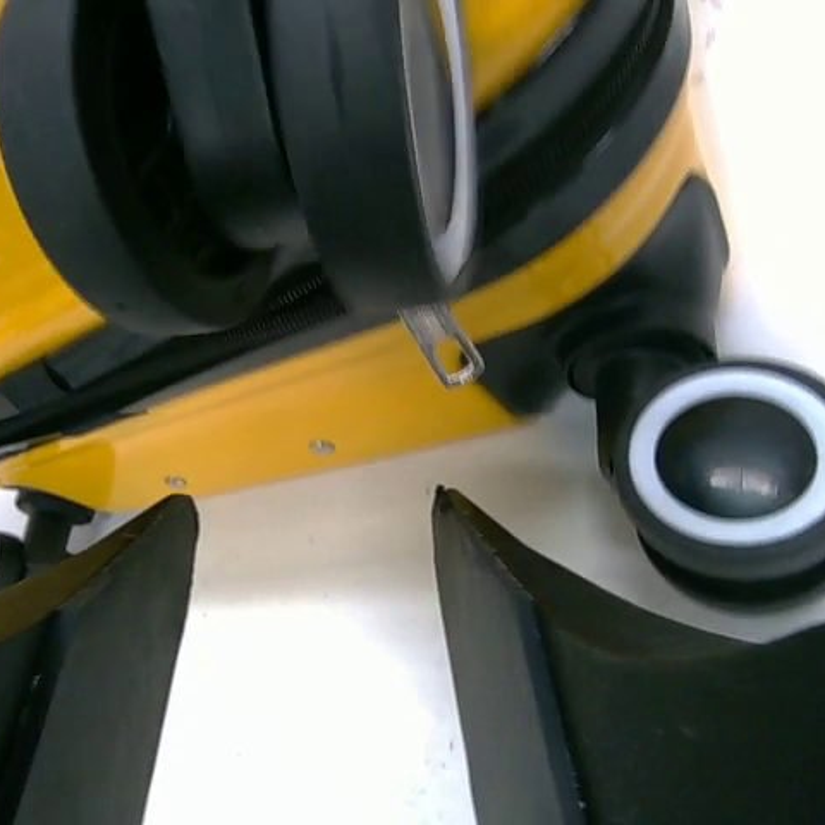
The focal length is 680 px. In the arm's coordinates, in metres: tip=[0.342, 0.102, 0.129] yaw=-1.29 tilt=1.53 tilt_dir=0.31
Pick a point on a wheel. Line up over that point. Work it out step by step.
Wheel: at (745, 463)
Spot straight below the gripper: (531, 638)
Gap right in the picture ~ 0.078 m
Gap up in the picture ~ 0.019 m
Picture right, in the arm's axes = (cos(yaw), sin(yaw)) = (cos(-1.29), sin(-1.29)) = (0.277, -0.961)
Picture up, in the arm's axes = (-sin(yaw), cos(yaw)) = (0.961, 0.277)
Move = gap right * picture right + gap up * picture up = 0.078 * (0.277, -0.961) + 0.019 * (0.961, 0.277) = (0.040, -0.070) m
Goal = tip + move = (0.342, 0.102) + (0.040, -0.070) = (0.382, 0.032) m
Length of the move = sqrt(0.040**2 + (-0.070)**2) = 0.081 m
Already lined up (within 0.02 m)? 0.081 >= 0.02, so no
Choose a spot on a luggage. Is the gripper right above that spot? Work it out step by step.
Luggage: at (116, 248)
Spot straight below the gripper: (531, 638)
Gap right in the picture ~ 0.018 m, ignoring height (the point only appears left of the landing spot because of the viewpoint)
Gap up in the picture ~ 0.007 m
Picture right, in the arm's axes = (cos(yaw), sin(yaw)) = (cos(-1.29), sin(-1.29)) = (0.277, -0.961)
Picture up, in the arm's axes = (-sin(yaw), cos(yaw)) = (0.961, 0.277)
Move = gap right * picture right + gap up * picture up = 0.018 * (0.277, -0.961) + 0.007 * (0.961, 0.277) = (0.012, -0.015) m
Goal = tip + move = (0.342, 0.102) + (0.012, -0.015) = (0.354, 0.087) m
Length of the move = sqrt(0.012**2 + (-0.015)**2) = 0.019 m
Lined up (within 0.02 m)? 0.019 < 0.02, so yes
